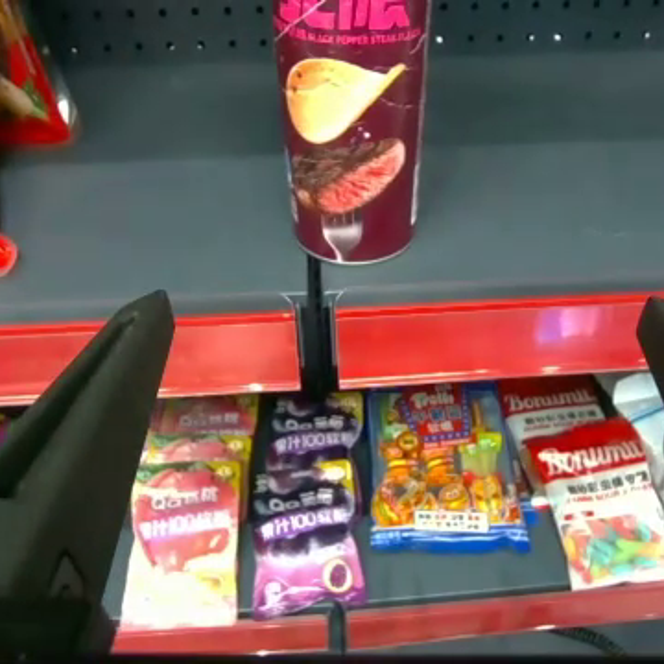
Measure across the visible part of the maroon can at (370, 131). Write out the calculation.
Physical size: about 5.7 cm
Opposite edges: (284, 131), (419, 131)
Size in the image = 419 - 284 = 135 px
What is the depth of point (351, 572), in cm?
59.3
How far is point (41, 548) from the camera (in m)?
0.073
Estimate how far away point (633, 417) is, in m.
0.717
